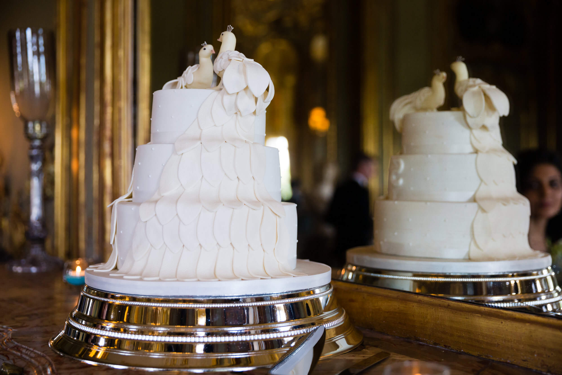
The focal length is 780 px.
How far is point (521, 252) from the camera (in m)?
1.28
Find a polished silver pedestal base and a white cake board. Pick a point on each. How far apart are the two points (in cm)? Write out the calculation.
Polished silver pedestal base: pixel (199, 329), depth ≈ 109.3 cm
White cake board: pixel (212, 288), depth ≈ 110.4 cm
Difference in the image plane ≈ 5.8 cm
Depth difference = 110.4 - 109.3 = 1.1 cm
Total distance = sqrt(difference in the image plane^2 + depth difference^2) = sqrt(5.8^2 + 1.1^2) = 5.9 cm
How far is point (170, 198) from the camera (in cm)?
118.1
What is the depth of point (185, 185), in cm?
119.1
